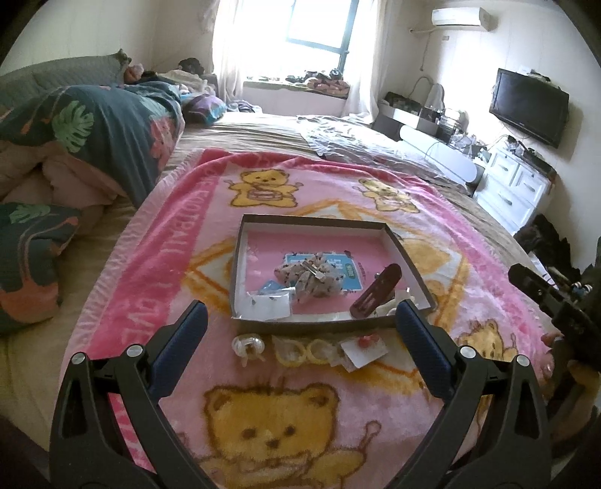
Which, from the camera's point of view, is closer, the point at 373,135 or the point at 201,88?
the point at 373,135

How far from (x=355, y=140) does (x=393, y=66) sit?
208.8 cm

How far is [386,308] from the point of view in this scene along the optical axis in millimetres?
314

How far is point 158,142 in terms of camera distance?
0.434m

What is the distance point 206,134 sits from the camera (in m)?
0.963

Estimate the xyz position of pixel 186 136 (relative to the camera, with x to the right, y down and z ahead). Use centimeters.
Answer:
(-53.5, -48.8, 92.1)

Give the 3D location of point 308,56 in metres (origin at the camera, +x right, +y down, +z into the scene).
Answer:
(0.119, -2.529, 2.457)

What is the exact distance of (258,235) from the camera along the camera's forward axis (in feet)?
1.422

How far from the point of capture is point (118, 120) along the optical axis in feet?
0.968

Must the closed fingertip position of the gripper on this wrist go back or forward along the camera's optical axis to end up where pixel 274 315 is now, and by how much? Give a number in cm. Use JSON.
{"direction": "forward", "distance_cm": 13.8}

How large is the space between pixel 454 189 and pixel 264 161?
0.892 metres

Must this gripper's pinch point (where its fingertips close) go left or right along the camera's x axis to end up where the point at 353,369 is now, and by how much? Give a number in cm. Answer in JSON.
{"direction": "right", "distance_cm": 6.3}

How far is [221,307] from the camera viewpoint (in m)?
0.303

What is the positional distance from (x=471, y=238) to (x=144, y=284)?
0.827 metres

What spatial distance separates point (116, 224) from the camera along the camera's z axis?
410 millimetres

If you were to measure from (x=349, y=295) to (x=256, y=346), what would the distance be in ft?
0.575

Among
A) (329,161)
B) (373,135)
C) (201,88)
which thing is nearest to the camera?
(329,161)

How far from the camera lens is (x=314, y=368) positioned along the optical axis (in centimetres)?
24.9

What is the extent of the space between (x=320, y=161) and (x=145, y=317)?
0.714 m

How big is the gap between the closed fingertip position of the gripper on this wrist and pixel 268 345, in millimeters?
167

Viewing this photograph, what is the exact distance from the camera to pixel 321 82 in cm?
236.6

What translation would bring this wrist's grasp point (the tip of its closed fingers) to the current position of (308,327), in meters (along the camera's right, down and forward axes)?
(0.011, 0.070, 0.136)

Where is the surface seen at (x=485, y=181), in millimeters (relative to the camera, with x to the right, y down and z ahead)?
(1434, -455, 1326)

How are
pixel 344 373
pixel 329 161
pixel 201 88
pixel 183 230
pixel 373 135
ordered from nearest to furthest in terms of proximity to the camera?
pixel 344 373
pixel 183 230
pixel 329 161
pixel 373 135
pixel 201 88

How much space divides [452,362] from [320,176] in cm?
68.3

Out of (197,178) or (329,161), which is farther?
(329,161)

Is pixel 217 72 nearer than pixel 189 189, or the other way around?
pixel 189 189
